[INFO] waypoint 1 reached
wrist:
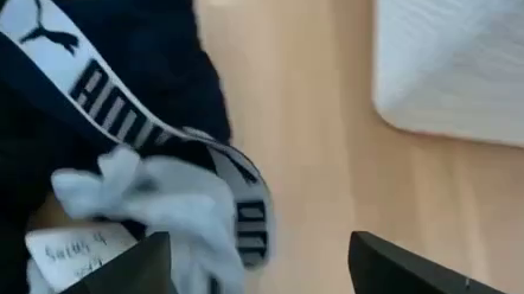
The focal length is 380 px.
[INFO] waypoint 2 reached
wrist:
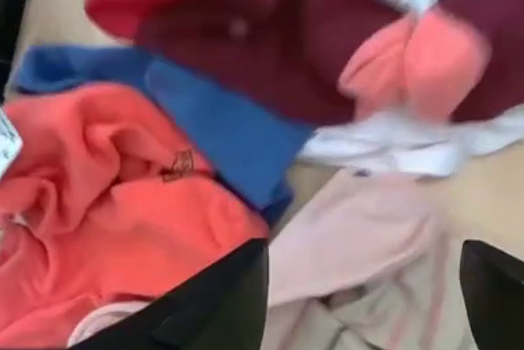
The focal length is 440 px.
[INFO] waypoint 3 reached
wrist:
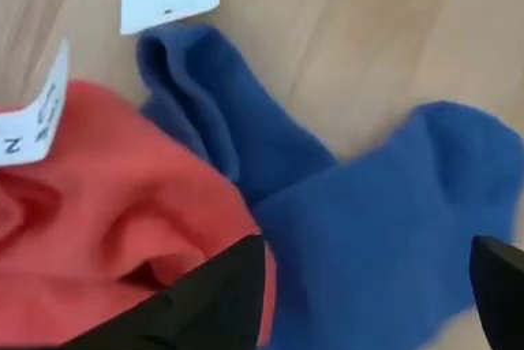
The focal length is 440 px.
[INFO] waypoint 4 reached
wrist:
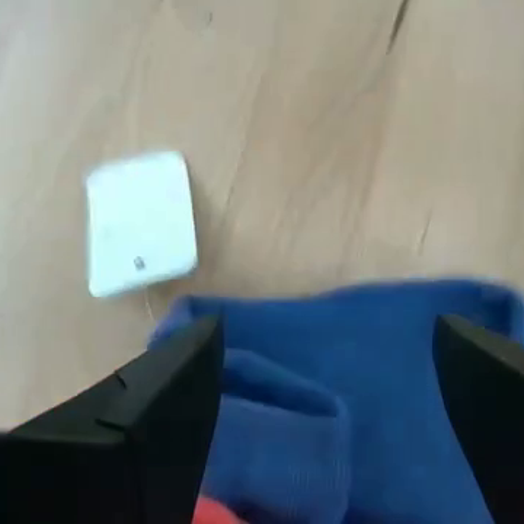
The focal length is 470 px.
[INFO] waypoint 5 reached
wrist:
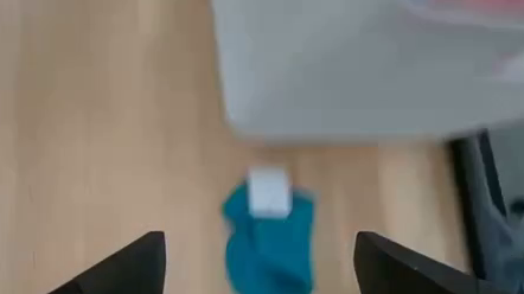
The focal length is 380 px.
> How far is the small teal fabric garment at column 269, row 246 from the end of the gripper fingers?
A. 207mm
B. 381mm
A
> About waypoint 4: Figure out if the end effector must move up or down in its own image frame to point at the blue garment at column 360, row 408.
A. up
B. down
B
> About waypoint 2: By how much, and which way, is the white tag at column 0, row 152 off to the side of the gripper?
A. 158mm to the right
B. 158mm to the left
B
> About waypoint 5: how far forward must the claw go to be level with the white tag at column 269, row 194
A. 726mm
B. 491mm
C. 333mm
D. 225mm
D
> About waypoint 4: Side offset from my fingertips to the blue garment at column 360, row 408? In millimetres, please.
14mm to the right
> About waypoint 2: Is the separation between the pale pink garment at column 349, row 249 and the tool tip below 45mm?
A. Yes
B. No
B
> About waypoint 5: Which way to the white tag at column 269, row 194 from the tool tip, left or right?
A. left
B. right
B
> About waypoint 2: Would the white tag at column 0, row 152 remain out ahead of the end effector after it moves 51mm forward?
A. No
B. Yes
B
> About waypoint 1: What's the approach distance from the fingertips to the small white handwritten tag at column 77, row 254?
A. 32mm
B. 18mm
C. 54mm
C
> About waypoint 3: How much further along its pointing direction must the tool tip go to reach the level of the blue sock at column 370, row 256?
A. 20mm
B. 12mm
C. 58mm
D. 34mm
C
